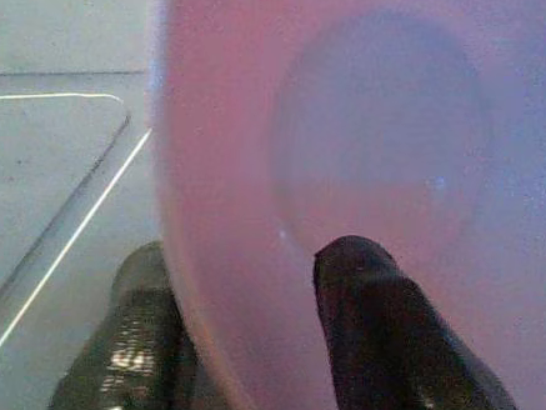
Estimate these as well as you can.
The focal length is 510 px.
* **camera depth of pixel [322, 319]:** 9 centimeters.
* **camera depth of pixel [544, 286]:** 15 centimeters.
* **camera depth of pixel [65, 264]:** 8 centimeters.
* **camera depth of pixel [44, 164]:** 9 centimeters.
